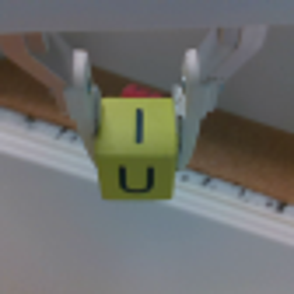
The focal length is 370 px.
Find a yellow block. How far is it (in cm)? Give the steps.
Pixel: (134, 148)
Opposite edges: (96, 148), (176, 148)
Size in the image = 176 - 96 = 80 px
Real size ≈ 3.7 cm
Depth = focal length · real size / size in the image = 370 · 3.7 / 80 = 17.1 cm
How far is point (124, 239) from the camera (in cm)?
25.6
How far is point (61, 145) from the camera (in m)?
0.280
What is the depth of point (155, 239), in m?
0.260
